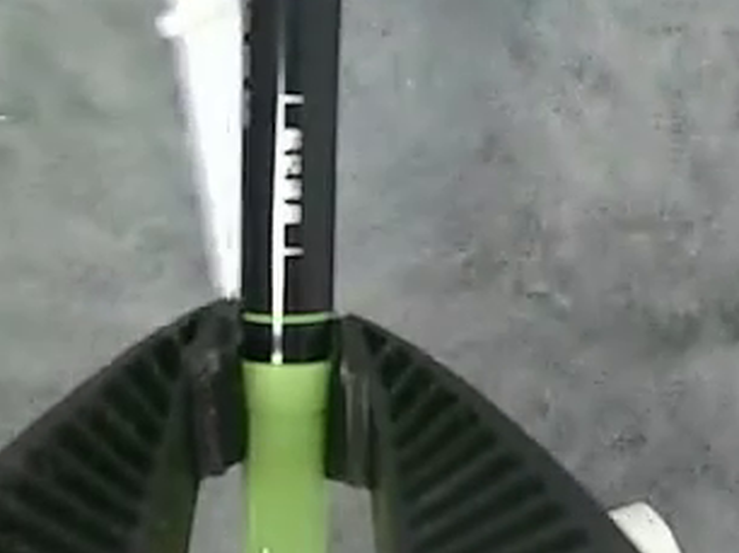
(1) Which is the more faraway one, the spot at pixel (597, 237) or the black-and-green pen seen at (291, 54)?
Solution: The spot at pixel (597, 237) is further.
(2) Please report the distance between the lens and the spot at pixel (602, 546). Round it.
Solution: It's roughly 4 inches from the lens.
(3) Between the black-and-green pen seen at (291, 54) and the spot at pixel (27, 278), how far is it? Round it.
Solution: I get 4 inches.
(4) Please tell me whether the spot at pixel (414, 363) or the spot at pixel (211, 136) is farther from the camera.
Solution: Farther: the spot at pixel (211, 136)
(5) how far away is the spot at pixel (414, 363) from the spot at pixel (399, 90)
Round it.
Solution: About 3 inches.
